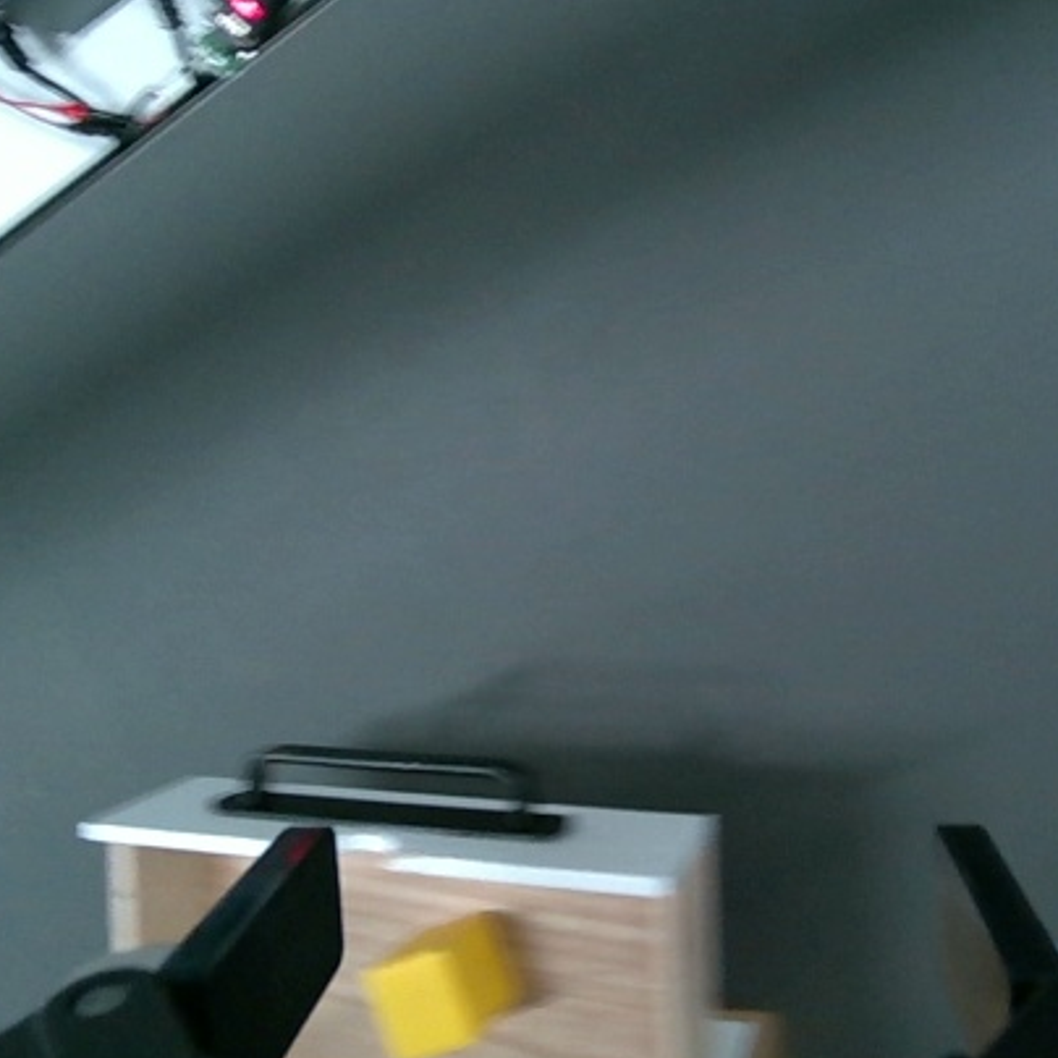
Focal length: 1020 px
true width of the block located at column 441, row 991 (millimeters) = 76
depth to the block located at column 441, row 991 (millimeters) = 511
